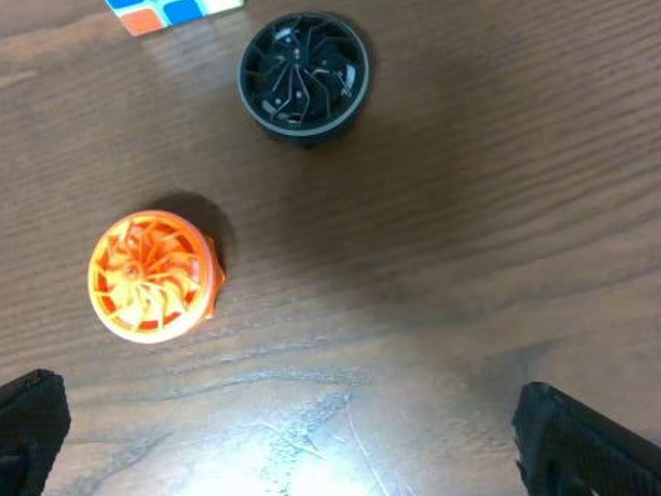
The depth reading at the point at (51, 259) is two hundred nine millimetres.
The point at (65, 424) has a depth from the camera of ninety-seven millimetres.
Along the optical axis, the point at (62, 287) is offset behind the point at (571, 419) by one hundred twenty-six millimetres.
